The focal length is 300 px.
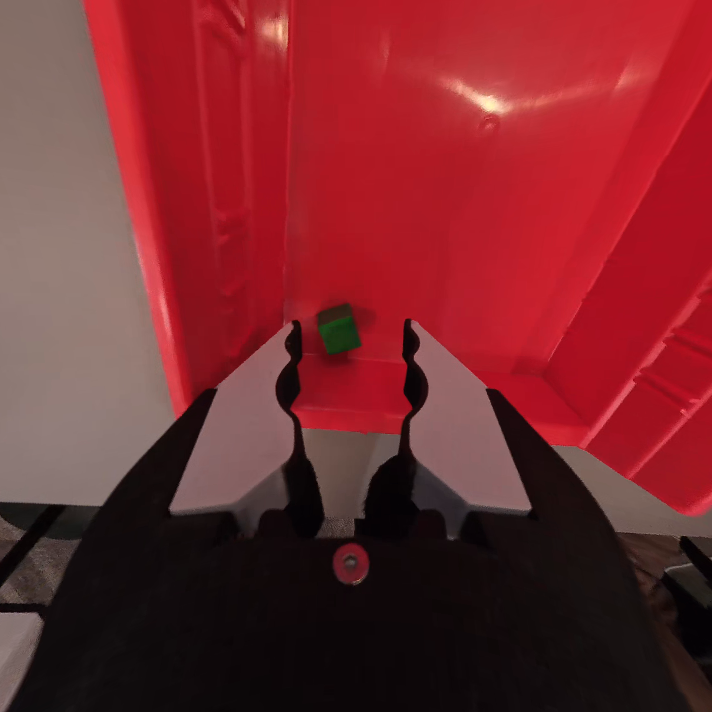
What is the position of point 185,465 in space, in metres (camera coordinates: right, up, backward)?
(-0.040, -0.026, -0.070)

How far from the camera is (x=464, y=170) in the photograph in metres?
0.148

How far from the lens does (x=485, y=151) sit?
0.472ft

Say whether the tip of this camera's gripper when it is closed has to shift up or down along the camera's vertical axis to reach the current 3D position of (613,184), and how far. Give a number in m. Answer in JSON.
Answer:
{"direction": "up", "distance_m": 0.074}

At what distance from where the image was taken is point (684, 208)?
14.0cm

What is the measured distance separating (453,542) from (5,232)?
9.28 inches

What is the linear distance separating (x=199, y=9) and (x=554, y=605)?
0.130 m

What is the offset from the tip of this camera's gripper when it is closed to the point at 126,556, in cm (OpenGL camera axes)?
(-4.2, -5.1, 9.9)

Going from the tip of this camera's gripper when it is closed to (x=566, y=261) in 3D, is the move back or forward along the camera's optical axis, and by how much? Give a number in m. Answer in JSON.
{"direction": "forward", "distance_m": 0.021}

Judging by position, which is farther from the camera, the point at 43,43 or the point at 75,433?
the point at 75,433

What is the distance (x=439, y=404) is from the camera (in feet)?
0.290

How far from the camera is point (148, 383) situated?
7.94 inches

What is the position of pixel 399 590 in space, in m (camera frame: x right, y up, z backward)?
(0.007, -0.037, -0.047)

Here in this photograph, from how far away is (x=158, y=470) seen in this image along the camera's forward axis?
0.069 meters

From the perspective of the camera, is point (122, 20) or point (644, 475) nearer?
point (122, 20)

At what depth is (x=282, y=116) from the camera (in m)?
0.125

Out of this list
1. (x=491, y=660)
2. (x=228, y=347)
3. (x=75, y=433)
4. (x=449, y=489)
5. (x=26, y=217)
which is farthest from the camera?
(x=75, y=433)

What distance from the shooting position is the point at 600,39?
0.412ft

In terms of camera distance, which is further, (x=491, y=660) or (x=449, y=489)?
(x=449, y=489)

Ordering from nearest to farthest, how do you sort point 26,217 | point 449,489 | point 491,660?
point 491,660
point 449,489
point 26,217

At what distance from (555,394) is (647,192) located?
121 mm

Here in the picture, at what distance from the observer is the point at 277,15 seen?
0.339 feet

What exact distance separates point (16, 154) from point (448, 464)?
21.9 centimetres

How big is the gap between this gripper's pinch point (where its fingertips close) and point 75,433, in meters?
0.228

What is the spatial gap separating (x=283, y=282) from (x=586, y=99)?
16.7 centimetres

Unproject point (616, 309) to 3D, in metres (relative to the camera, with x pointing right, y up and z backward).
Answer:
(0.146, 0.026, -0.167)

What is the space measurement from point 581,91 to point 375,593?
20.4cm
